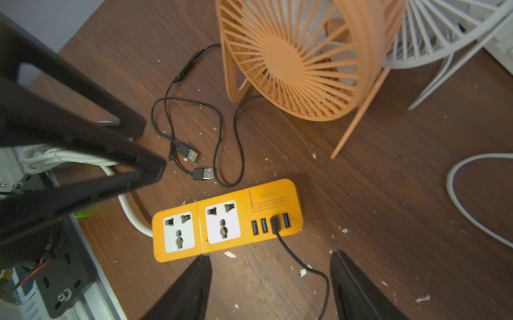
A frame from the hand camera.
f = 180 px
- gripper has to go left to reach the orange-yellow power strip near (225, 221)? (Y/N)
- Y.
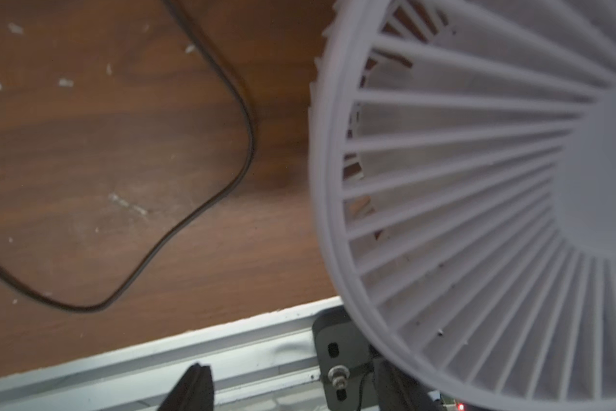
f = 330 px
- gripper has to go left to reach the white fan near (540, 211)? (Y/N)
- N.
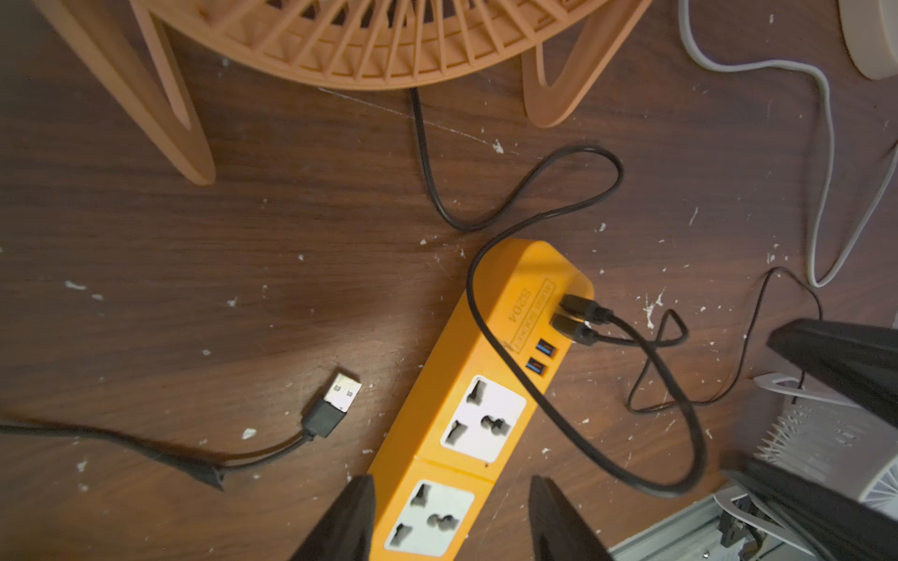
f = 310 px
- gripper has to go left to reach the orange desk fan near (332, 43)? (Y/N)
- Y.
